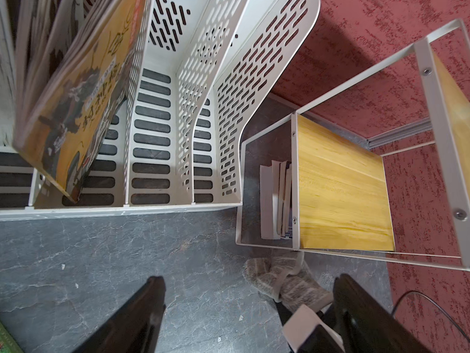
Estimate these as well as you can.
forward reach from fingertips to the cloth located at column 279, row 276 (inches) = 4
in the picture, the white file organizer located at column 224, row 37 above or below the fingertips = above
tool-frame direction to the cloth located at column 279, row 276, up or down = down
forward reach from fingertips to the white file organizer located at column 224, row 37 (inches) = 8
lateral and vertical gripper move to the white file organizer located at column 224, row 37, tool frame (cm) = 3 to the left, 11 up
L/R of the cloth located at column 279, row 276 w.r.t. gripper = right
